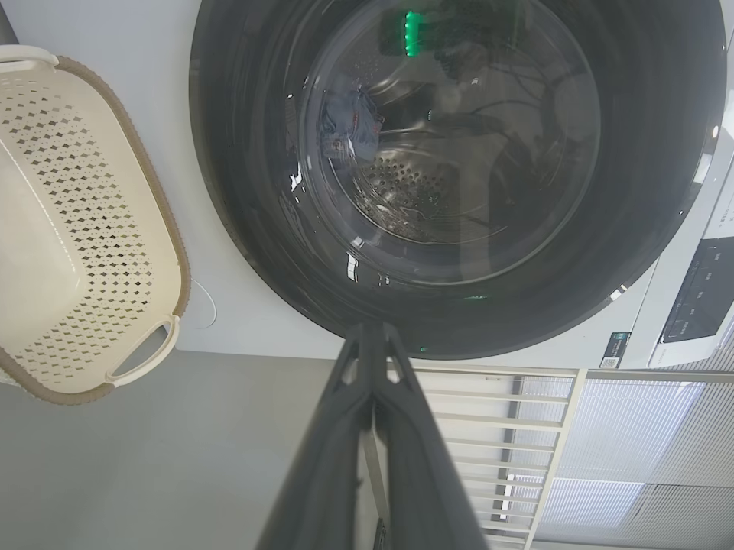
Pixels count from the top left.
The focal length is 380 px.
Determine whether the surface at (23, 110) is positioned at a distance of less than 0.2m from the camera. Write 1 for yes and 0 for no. 0
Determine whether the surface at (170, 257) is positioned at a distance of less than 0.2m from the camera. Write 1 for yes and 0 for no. 0
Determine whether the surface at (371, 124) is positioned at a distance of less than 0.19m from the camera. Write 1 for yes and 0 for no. 0
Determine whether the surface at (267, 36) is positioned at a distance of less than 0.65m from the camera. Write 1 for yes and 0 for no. 1
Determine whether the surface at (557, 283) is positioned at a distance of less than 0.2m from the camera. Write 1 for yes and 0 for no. 0
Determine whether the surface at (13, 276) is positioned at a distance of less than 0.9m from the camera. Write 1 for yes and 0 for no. 1
